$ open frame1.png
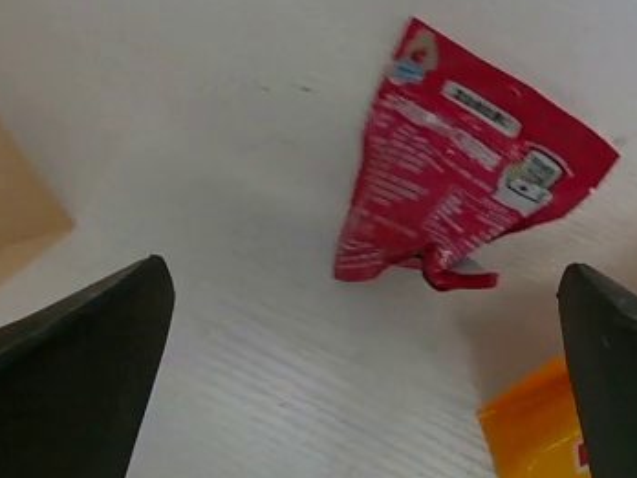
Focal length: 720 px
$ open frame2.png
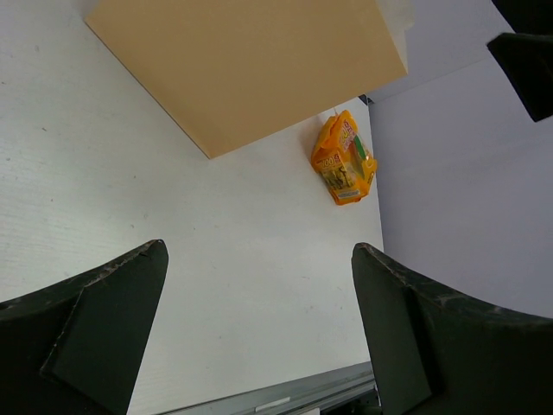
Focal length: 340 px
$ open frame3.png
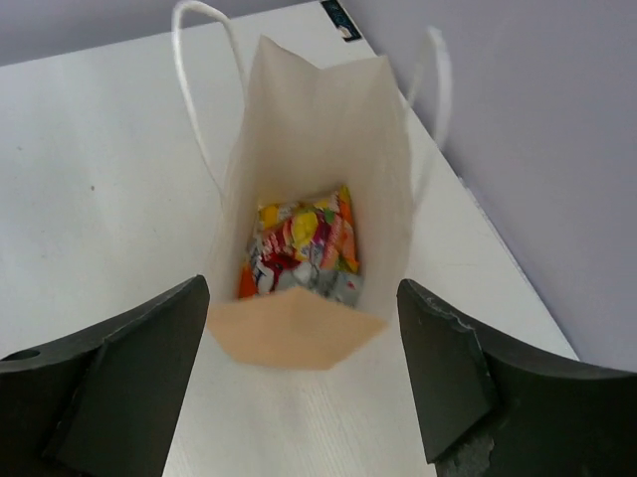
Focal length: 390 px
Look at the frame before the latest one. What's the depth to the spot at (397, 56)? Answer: 285 millimeters
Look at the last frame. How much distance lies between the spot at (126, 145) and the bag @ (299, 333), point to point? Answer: 423 millimeters
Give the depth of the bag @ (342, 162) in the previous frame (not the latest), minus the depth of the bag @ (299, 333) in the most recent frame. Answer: 358 millimeters
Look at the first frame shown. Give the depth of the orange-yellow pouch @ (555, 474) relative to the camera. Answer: 222 millimeters
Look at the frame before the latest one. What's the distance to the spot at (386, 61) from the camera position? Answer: 291 millimeters
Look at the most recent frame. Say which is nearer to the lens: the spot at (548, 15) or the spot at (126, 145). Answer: the spot at (548, 15)
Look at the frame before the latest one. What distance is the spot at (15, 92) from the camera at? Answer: 302 millimeters
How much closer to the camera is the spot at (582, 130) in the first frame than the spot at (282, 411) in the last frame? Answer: 191 millimeters
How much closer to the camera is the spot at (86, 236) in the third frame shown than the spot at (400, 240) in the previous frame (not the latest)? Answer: 396 millimeters
